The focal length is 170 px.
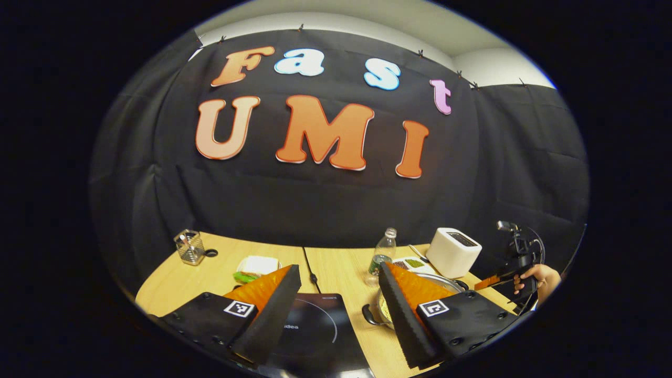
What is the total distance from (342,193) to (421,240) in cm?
53.5

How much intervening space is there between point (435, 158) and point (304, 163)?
1.931 ft

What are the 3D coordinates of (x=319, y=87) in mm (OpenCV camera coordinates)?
(-63, -466, 544)

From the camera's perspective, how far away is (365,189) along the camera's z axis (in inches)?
25.51

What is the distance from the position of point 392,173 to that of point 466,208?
615 millimetres

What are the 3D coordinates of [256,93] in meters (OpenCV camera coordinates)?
(-0.316, -0.439, 0.504)

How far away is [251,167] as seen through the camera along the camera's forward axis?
564 mm

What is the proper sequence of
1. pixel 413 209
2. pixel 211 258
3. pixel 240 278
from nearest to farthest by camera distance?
pixel 240 278, pixel 211 258, pixel 413 209

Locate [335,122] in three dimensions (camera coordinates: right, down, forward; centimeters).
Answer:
(-0.2, -28.3, 56.8)

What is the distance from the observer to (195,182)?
0.533 meters

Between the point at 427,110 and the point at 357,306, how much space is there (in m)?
0.924

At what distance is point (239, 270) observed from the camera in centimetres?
36.6

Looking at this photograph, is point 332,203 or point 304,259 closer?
point 304,259

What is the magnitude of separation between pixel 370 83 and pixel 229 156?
2.227ft

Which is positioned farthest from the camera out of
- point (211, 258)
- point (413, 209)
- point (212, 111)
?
point (413, 209)

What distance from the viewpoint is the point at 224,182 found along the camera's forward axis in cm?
56.0

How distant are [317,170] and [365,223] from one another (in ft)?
1.051

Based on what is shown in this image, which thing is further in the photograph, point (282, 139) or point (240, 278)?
point (282, 139)

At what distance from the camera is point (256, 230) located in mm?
621

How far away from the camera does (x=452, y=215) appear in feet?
2.527

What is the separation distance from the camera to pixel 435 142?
65.4 cm

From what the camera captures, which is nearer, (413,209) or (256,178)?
(256,178)

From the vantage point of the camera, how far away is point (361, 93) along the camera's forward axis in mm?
571
